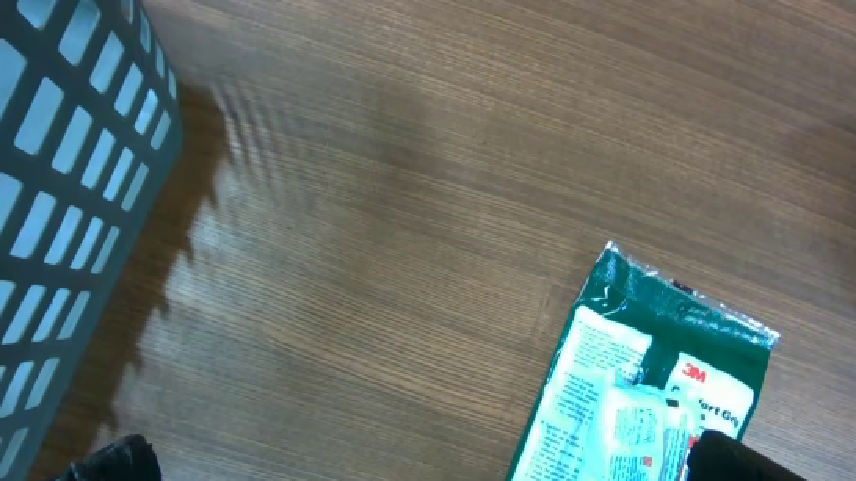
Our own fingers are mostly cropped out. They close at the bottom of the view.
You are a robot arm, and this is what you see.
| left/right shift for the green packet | 145 millimeters to the right |
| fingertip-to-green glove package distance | 266 millimeters |
